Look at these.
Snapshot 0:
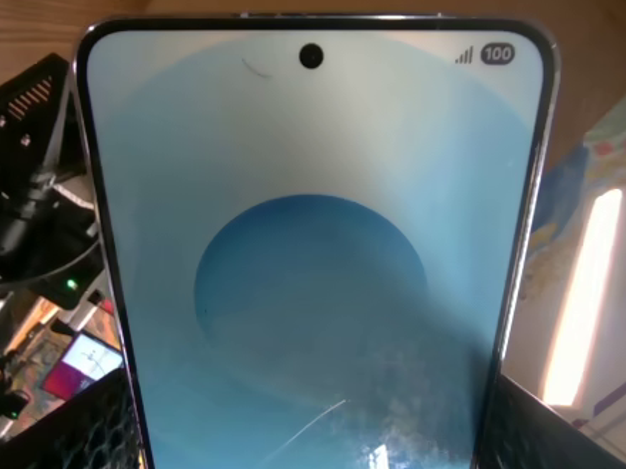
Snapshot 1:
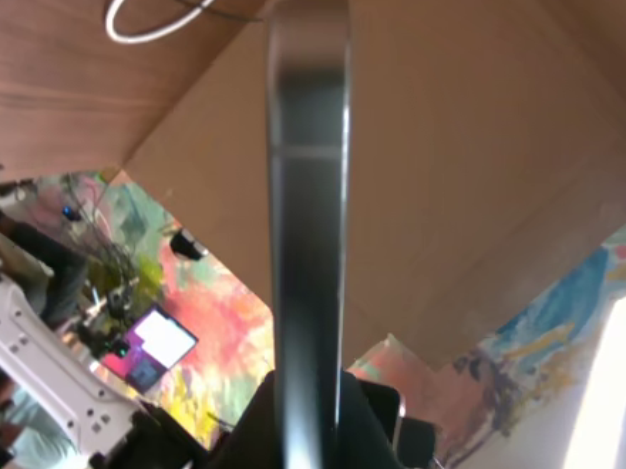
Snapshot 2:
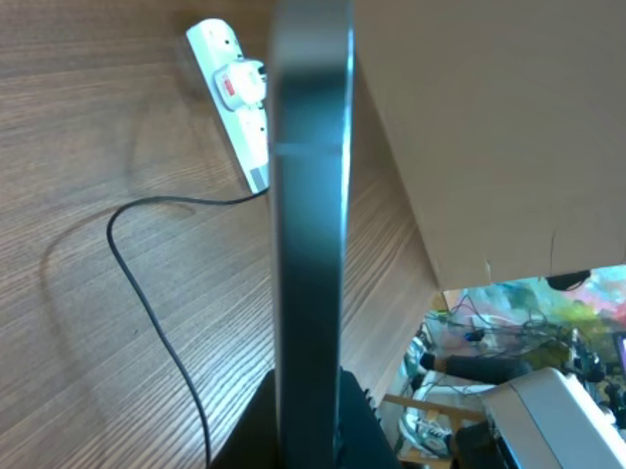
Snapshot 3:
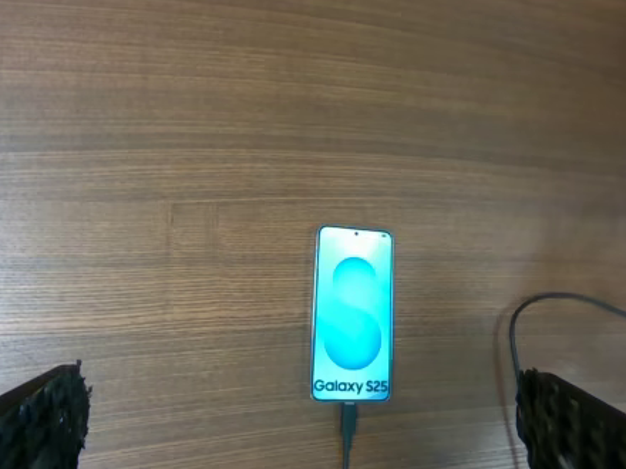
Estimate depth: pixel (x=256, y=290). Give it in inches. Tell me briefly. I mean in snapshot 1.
39.0 inches or so.

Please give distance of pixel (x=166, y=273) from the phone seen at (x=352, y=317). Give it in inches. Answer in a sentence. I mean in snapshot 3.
It's about 6.2 inches.

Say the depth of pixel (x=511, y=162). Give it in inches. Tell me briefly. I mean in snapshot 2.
31.3 inches or so.

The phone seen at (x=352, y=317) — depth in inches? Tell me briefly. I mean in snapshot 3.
Close to 15.5 inches.

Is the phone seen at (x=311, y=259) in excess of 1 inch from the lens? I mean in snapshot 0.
Yes

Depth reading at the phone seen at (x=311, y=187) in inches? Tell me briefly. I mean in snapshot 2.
2.0 inches or so.

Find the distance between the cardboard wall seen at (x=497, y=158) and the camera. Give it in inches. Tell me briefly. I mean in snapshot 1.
Estimated at 33.4 inches.

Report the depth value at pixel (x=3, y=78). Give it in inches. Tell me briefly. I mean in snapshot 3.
14.1 inches from the camera.

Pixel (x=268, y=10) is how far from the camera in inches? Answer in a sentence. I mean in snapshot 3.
Its depth is about 17.0 inches.

